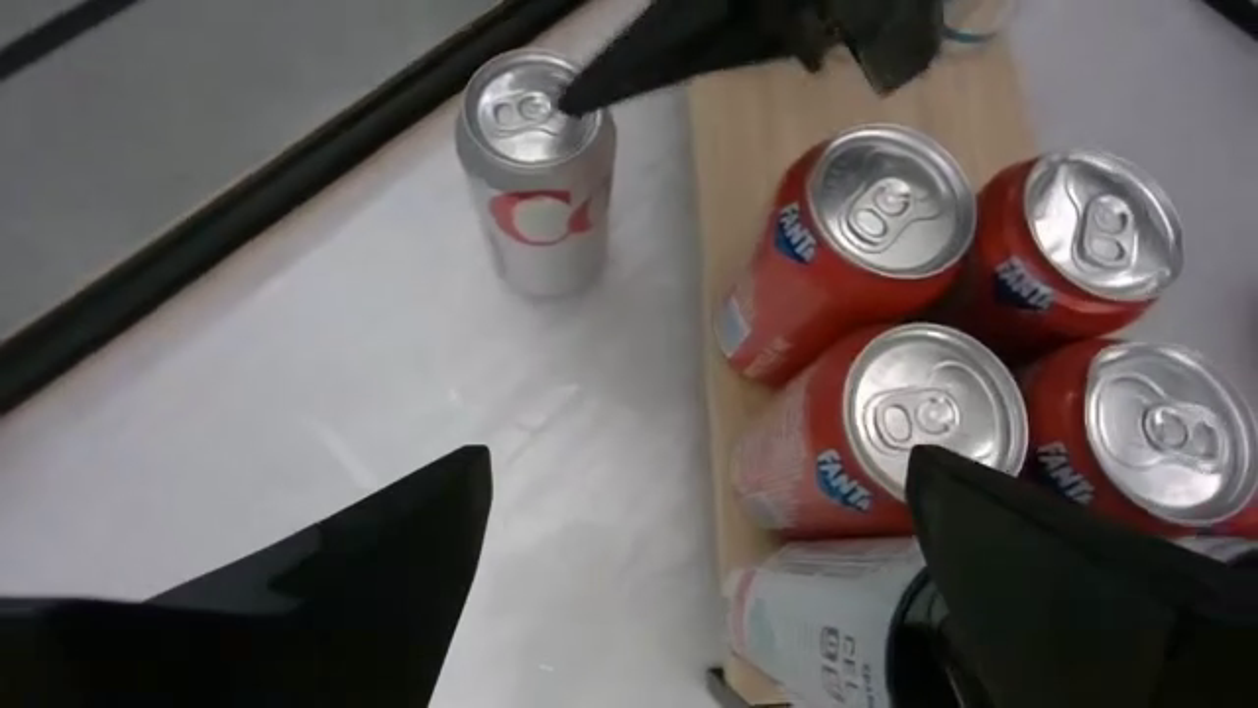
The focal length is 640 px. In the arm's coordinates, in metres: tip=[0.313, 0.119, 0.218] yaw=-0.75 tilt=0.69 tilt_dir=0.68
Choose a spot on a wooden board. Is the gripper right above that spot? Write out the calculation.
Wooden board: at (767, 109)
Going straight down, the gripper lands at: (609, 542)
Offset right in the image ≈ 0.081 m
Offset up in the image ≈ 0.226 m
Image right, in the arm's axes = (cos(yaw), sin(yaw)) = (cos(-0.75), sin(-0.75)) = (0.732, -0.682)
Image up, in the arm's axes = (-sin(yaw), cos(yaw)) = (0.682, 0.732)
Move = offset right × image right + offset up × image up = 0.081 × (0.732, -0.682) + 0.226 × (0.682, 0.732) = (0.213, 0.110) m
New position = tip + move = (0.313, 0.119) + (0.213, 0.110) = (0.526, 0.229) m
Distance to move = √(0.213² + 0.110²) = 0.240 m
Lined up (within 0.02 m)? 0.240 ≥ 0.02, so no
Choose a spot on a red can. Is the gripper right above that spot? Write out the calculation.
Red can: at (867, 236)
Going straight down, the gripper lands at: (609, 542)
Offset right in the image ≈ 0.067 m
Offset up in the image ≈ 0.080 m
Image right, in the arm's axes = (cos(yaw), sin(yaw)) = (cos(-0.75), sin(-0.75)) = (0.732, -0.682)
Image up, in the arm's axes = (-sin(yaw), cos(yaw)) = (0.682, 0.732)
Move = offset right × image right + offset up × image up = 0.067 × (0.732, -0.682) + 0.080 × (0.682, 0.732) = (0.104, 0.013) m
New position = tip + move = (0.313, 0.119) + (0.104, 0.013) = (0.417, 0.132) m
Distance to move = √(0.104² + 0.013²) = 0.105 m
Lined up (within 0.02 m)? 0.105 ≥ 0.02, so no
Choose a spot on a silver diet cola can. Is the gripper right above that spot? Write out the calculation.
Silver diet cola can: at (535, 150)
Going straight down, the gripper lands at: (609, 542)
Offset right in the image ≈ -0.038 m
Offset up in the image ≈ 0.136 m
Image right, in the arm's axes = (cos(yaw), sin(yaw)) = (cos(-0.75), sin(-0.75)) = (0.732, -0.682)
Image up, in the arm's axes = (-sin(yaw), cos(yaw)) = (0.682, 0.732)
Move = offset right × image right + offset up × image up = -0.038 × (0.732, -0.682) + 0.136 × (0.682, 0.732) = (0.065, 0.125) m
New position = tip + move = (0.313, 0.119) + (0.065, 0.125) = (0.378, 0.244) m
Distance to move = √(0.065² + 0.125²) = 0.141 m
Lined up (within 0.02 m)? 0.141 ≥ 0.02, so no
